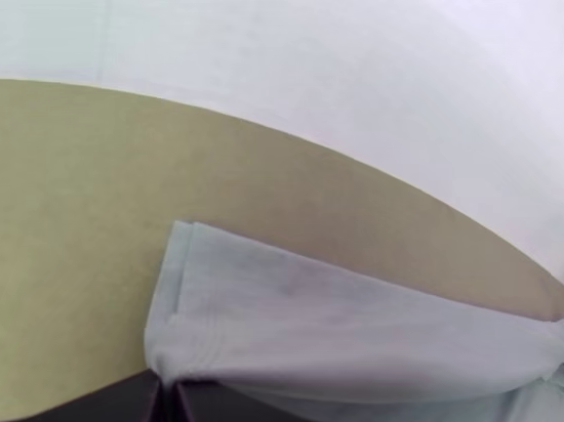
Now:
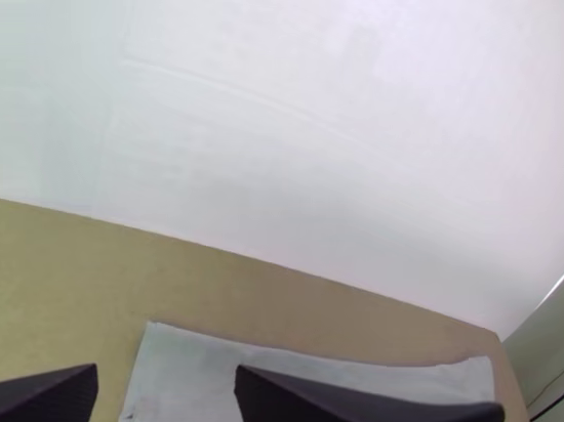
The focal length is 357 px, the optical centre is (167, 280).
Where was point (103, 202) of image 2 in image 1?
[102, 62]
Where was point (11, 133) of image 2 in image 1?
out of view
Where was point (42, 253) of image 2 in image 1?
out of view
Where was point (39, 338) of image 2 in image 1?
out of view
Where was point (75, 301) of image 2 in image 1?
[40, 206]
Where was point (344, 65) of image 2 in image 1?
out of view
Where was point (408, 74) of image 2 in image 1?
out of view
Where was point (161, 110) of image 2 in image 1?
out of view
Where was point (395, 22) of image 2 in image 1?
out of view
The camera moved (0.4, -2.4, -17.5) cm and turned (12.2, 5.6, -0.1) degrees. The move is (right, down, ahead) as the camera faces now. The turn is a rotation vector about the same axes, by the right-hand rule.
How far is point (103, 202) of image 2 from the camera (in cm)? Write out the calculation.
In image 1: (102, 62)
Lens distortion: too large to triangulate
Depth by eye ~ 45.5 cm
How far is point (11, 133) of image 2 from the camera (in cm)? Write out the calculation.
In image 1: out of view, so can't triangulate
Depth by eye ~ 37.9 cm
